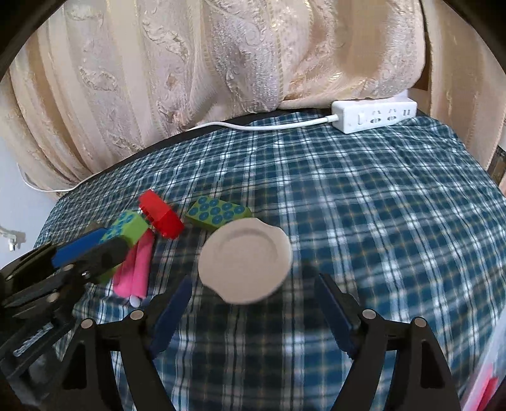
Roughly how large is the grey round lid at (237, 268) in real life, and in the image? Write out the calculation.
Actual size ≈ 6.1 cm
Edge pixels: (217, 294), (273, 226)
Size in pixels = √((273 − 217)² + (294 − 226)²) = 88 px
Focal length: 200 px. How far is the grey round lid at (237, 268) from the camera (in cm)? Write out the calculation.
Distance from the camera = focal length × actual size ÷ size in pixels = 200 × 6.1 ÷ 88 = 13.9 cm
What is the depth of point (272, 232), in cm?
13.6
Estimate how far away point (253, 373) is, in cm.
9.8
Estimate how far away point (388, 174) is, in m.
0.17
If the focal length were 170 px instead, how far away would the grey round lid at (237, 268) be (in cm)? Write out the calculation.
Distance from the camera = focal length × actual size ÷ size in pixels = 170 × 6.1 ÷ 88 = 11.8 cm
